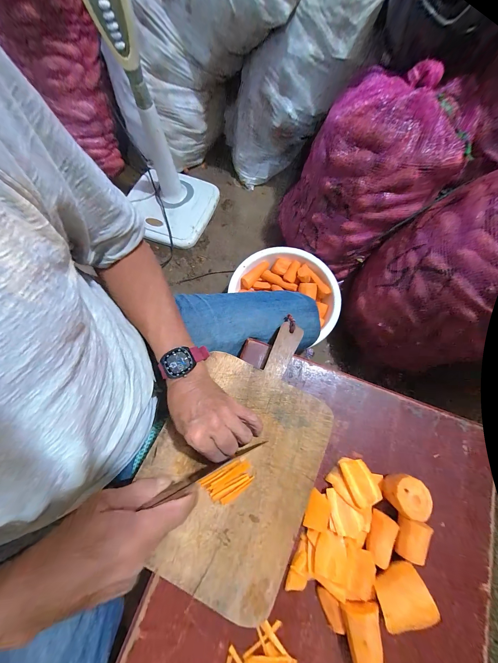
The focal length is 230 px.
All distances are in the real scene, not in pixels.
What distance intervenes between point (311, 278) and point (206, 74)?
2.626 ft

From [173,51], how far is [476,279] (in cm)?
107.0

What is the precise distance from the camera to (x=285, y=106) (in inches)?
29.10

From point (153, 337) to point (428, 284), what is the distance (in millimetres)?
583

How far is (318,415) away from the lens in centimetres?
35.5

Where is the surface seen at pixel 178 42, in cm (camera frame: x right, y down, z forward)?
(-21.7, -88.5, 69.6)

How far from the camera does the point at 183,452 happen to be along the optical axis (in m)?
0.334

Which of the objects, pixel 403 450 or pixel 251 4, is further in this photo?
pixel 251 4

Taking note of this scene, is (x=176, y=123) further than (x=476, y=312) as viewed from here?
Yes

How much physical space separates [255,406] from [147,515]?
0.603 ft

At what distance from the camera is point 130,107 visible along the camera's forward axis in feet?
2.725

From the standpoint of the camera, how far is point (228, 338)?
0.399 metres

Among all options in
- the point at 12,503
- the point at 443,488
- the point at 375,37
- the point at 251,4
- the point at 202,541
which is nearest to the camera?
the point at 12,503

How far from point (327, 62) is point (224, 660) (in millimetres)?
1229

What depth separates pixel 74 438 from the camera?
0.206m

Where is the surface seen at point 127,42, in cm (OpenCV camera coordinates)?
(-28.4, -67.6, 53.1)

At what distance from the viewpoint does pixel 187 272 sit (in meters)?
0.924

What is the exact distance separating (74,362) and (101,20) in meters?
0.790

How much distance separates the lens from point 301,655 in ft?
0.950

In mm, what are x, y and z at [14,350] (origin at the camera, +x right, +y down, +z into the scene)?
(-151, 12, 146)

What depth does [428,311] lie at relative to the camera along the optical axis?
1.666 feet

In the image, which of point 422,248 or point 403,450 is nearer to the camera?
point 403,450

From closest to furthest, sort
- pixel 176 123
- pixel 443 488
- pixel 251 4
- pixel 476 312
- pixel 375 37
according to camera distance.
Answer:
pixel 443 488
pixel 476 312
pixel 375 37
pixel 251 4
pixel 176 123
